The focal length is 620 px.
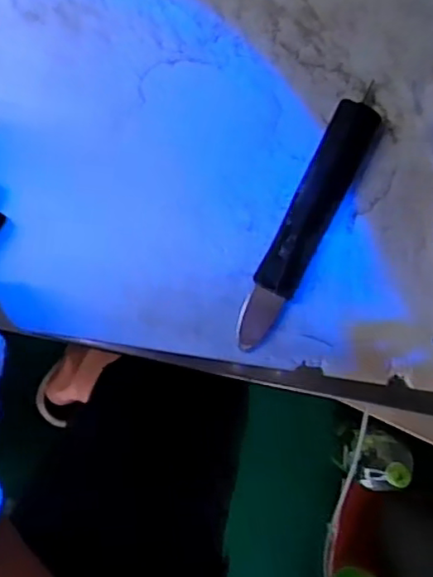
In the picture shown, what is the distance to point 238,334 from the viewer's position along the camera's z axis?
0.38 metres

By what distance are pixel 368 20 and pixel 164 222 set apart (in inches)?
7.48

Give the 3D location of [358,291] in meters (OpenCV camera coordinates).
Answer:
(0.089, 0.002, 0.389)

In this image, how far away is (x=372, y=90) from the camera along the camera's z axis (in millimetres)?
396

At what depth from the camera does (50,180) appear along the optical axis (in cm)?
38.4

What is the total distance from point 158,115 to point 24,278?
130 mm

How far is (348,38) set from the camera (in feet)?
1.30

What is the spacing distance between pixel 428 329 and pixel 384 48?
18.6 cm

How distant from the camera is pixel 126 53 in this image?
38.2cm

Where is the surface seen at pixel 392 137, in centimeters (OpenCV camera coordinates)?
(11.4, -9.9, 39.6)

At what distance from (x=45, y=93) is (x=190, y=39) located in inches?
3.86

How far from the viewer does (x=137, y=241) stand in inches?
15.41

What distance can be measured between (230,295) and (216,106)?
0.12 meters

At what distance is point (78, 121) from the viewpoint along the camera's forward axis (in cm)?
38.4

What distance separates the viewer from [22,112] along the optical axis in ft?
1.25

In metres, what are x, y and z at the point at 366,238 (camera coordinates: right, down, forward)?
(0.095, -0.032, 0.391)

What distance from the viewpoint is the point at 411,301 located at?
39.3cm

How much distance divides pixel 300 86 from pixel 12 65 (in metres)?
0.18
